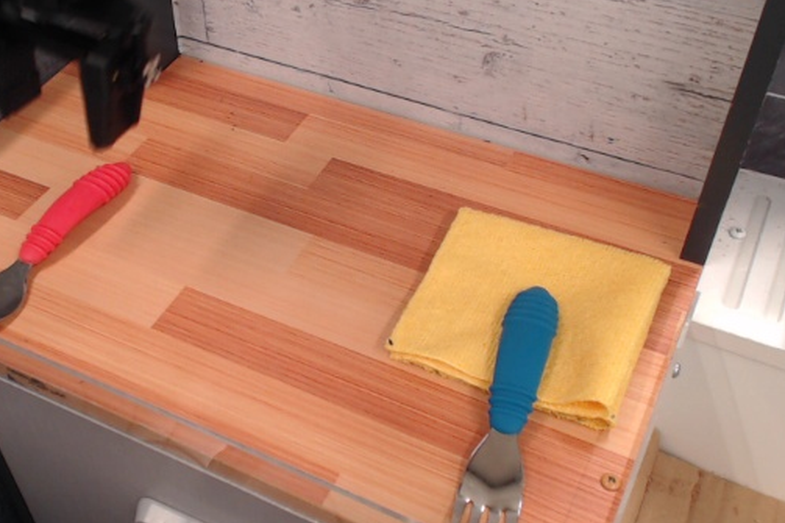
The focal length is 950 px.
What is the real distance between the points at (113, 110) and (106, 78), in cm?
1.7
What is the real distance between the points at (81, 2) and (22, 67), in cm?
6.8
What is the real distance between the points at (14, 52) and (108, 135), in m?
0.064
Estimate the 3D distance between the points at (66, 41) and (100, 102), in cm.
2.9
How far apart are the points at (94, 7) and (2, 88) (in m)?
0.074
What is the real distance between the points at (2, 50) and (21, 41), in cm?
2.1
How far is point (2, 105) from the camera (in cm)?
43.4
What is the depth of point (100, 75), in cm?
38.7
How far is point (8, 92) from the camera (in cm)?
43.5
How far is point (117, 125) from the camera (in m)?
0.422
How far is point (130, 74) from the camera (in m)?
0.392
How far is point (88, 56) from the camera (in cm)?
39.0
